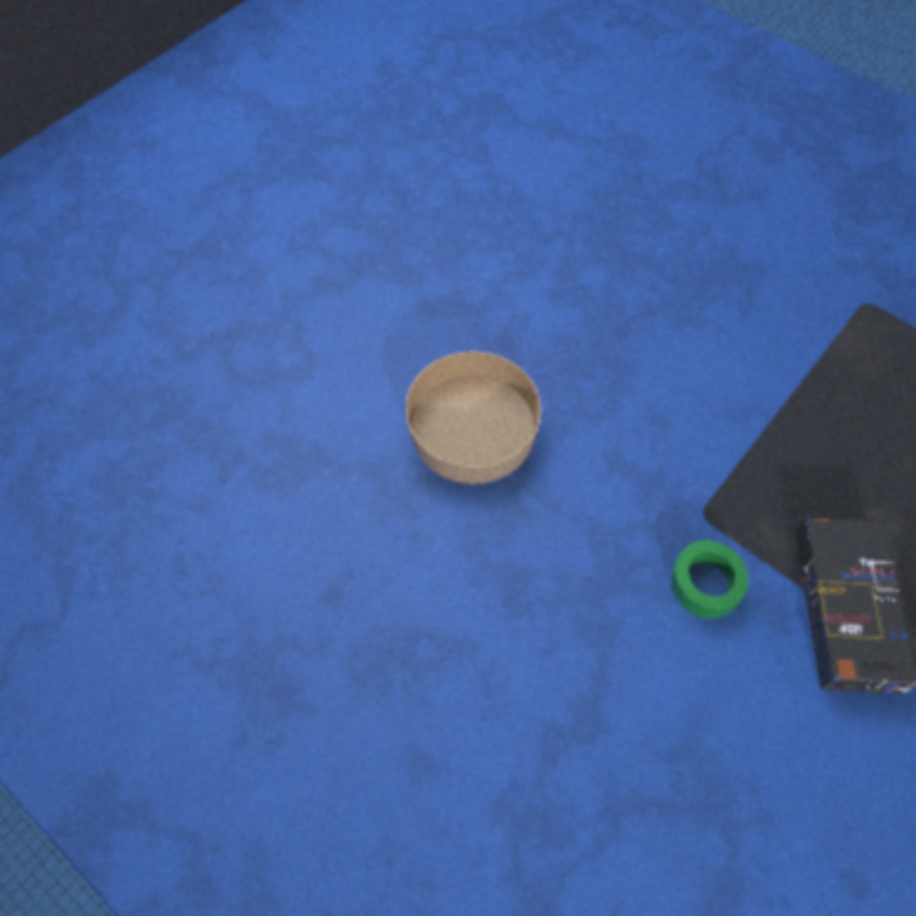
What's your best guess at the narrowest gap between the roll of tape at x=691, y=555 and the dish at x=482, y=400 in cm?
13.1
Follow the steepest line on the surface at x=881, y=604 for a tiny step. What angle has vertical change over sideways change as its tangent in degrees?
0
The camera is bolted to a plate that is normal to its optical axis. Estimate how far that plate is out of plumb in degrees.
62
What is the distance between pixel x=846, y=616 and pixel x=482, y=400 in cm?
29.9
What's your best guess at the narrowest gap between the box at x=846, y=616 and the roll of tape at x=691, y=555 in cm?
4.3
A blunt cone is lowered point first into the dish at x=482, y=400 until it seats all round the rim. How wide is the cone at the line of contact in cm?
9.9
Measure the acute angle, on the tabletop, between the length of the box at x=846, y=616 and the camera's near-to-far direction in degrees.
3
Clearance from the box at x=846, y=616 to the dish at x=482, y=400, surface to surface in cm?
19.8
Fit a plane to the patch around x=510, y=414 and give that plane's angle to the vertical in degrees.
90
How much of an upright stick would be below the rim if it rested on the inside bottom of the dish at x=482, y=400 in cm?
2.9
